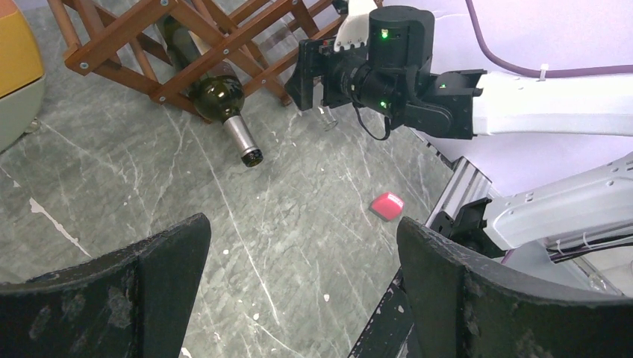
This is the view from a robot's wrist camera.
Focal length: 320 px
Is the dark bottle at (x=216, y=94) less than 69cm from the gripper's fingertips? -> Yes.
